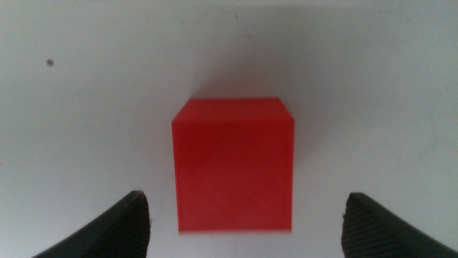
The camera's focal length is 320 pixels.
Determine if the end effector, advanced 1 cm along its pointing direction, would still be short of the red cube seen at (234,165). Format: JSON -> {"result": true}
